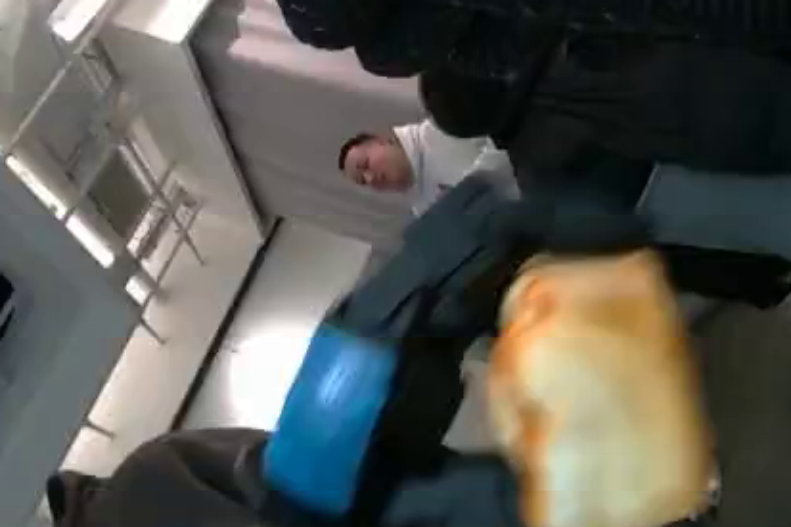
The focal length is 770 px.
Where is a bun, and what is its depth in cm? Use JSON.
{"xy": [596, 412], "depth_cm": 16.9}
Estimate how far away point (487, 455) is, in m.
0.206
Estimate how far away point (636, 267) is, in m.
0.184
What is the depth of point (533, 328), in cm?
17.9
